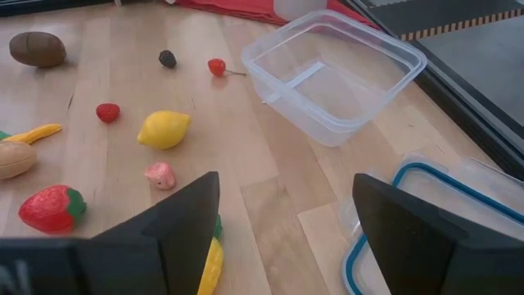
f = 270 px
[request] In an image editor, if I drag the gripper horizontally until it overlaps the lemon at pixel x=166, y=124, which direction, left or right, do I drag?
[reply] left
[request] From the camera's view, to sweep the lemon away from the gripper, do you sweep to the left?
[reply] yes
